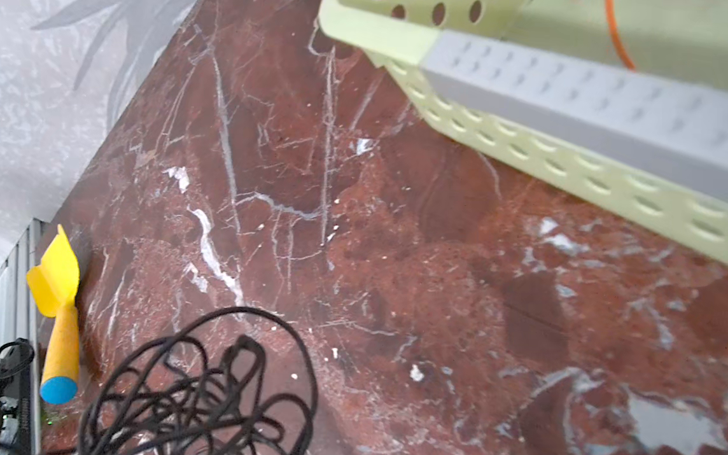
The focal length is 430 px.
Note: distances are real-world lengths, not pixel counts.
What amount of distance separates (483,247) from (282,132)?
0.17 m

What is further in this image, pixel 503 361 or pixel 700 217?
pixel 503 361

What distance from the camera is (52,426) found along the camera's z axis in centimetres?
31.2

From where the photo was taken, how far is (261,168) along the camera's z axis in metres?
0.29

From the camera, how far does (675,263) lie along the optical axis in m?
0.15

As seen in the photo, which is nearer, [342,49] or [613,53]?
[613,53]

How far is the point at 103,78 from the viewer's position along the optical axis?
52.8cm

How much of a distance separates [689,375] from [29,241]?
667mm

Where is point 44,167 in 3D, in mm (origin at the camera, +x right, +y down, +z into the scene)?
(-437, -79, 531)

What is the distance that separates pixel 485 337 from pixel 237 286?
152 millimetres

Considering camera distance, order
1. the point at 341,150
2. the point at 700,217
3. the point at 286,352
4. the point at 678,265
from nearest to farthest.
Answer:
the point at 700,217 < the point at 678,265 < the point at 286,352 < the point at 341,150

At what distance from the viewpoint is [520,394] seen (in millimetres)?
158

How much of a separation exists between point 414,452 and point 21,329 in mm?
481

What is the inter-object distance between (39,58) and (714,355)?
639 mm

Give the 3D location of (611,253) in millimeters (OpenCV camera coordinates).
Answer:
(82, 10, 165)

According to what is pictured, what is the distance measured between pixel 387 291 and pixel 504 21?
0.429 ft

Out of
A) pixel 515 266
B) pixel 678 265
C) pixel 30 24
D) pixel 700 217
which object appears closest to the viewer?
pixel 700 217

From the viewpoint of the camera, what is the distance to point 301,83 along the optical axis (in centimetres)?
30.9

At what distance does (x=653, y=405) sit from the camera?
0.14 meters

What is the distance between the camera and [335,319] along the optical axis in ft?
0.69

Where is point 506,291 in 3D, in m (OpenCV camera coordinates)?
(0.053, 0.024, 0.176)

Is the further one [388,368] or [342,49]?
[342,49]

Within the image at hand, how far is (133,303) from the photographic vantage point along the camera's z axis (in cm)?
31.8
